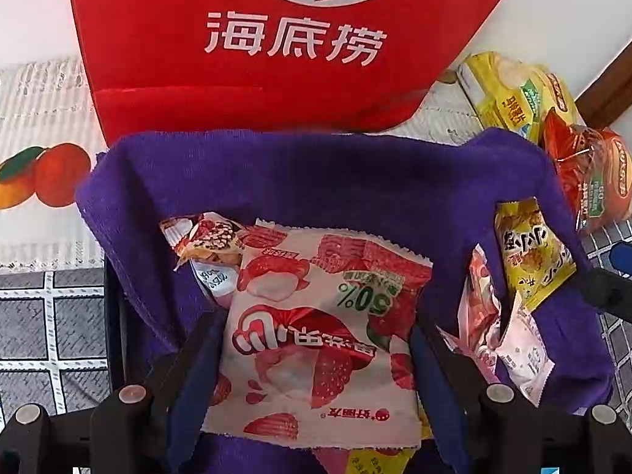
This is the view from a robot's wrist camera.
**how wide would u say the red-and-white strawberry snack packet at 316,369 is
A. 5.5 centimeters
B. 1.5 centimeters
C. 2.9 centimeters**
A

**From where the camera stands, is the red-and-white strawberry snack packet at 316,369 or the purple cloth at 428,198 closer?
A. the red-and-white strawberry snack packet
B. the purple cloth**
A

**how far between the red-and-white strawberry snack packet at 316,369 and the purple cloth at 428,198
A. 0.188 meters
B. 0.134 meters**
A

